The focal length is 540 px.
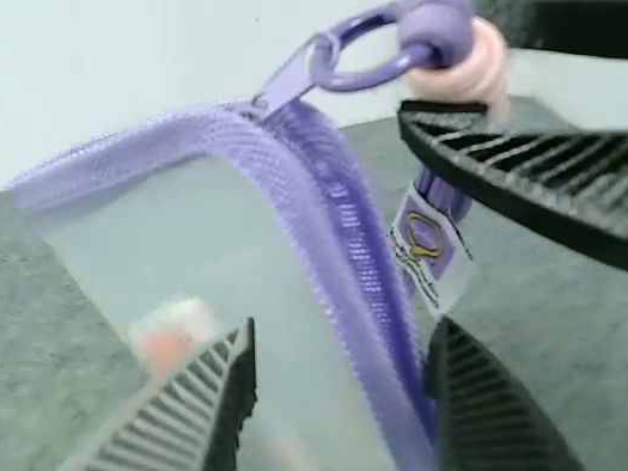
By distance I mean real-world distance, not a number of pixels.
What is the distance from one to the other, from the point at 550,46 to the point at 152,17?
17.49 inches

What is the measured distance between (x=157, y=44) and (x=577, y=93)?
22.04 inches

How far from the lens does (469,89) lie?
89mm

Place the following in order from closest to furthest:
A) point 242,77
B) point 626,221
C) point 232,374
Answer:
point 626,221
point 232,374
point 242,77

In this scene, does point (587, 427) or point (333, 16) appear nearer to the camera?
point (587, 427)

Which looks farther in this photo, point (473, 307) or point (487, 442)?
point (473, 307)

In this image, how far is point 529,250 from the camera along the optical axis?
476 mm

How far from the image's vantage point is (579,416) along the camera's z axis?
336 mm

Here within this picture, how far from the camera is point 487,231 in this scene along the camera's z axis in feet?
1.625

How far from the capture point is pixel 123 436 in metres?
0.083

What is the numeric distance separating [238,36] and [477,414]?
1.616ft

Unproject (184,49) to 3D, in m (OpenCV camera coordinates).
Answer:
(-0.120, -0.172, 0.503)

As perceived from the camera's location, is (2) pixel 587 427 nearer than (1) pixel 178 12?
Yes

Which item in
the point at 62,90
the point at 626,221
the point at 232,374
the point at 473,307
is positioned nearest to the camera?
the point at 626,221

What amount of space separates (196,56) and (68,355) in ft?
1.002

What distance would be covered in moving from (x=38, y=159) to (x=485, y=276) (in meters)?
0.401

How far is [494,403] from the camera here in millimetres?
103

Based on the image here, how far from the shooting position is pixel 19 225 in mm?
438

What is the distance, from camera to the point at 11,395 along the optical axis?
0.308 m

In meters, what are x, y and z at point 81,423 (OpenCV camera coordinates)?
(-0.130, 0.105, 0.298)

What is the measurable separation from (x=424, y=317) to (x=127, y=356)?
0.207 metres

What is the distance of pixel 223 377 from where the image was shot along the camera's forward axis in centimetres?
9.9

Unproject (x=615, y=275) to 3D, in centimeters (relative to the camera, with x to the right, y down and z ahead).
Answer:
(25.0, 3.3, 45.7)
